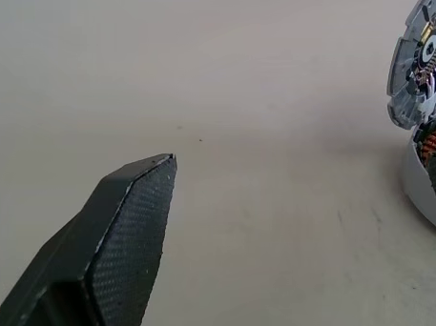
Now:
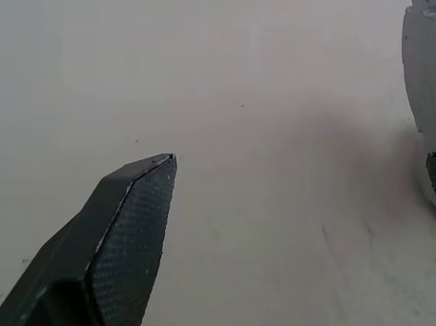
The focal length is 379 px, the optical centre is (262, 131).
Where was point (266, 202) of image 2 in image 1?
[289, 188]
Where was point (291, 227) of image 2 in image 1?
[310, 211]
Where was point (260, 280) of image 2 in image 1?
[282, 251]
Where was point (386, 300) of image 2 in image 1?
[389, 277]
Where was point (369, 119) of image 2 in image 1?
[383, 128]
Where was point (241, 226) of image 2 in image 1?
[267, 206]
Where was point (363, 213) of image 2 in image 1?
[373, 206]
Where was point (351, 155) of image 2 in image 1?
[365, 157]
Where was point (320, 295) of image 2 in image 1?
[332, 268]
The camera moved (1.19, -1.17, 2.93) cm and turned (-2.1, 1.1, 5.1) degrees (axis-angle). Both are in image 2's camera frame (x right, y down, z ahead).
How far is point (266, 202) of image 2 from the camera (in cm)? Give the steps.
Same point in image 1: (289, 188)
Lens distortion: small
Corrected for the turn = (289, 188) rotated by (2.1, -1.1, -5.1) degrees = (286, 172)
Parallax in y = 172 − 202 = -30 px
Pixels from centre = 172 − 131 = 41 px
Depth = (focal length × move down − pixels from centre × move ahead) ÷ parallax = (379 × (-1.17) − 41 × 2.93) ÷ (-30) = (-443.43 − 120.13) ÷ (-30) = -563.56 ÷ (-30) = 18.8 cm
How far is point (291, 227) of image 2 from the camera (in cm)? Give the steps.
Same point in image 1: (310, 211)
Lens distortion: small
Corrected for the turn = (310, 211) rotated by (2.1, -1.1, -5.1) degrees = (309, 192)
Parallax in y = 192 − 227 = -35 px
Pixels from centre = 192 − 131 = 61 px
Depth = (focal length × move down − pixels from centre × move ahead) ÷ parallax = (379 × (-1.17) − 61 × 2.93) ÷ (-35) = (-443.43 − 178.73) ÷ (-35) = -622.16 ÷ (-35) = 17.8 cm
